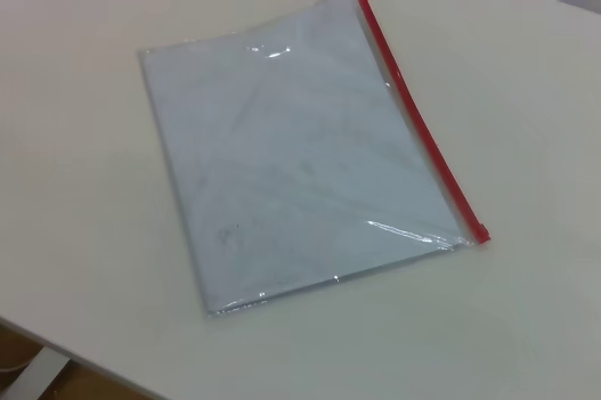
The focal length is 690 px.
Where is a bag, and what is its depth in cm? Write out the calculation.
Position in the image: (297, 160)
Edges: (172, 184), (419, 117)
Span in pixels = √((419 − 172)² + (184 − 117)²) = 256 px
True span ≈ 23.0 cm
Distance from the camera = focal length × true span / span in pixels = 690 × 23.0 / 256 = 62.0 cm
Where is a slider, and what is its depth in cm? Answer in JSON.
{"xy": [484, 236], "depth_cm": 57.0}
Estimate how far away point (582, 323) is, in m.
0.531
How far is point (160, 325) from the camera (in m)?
0.523
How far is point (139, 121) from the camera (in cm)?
63.4
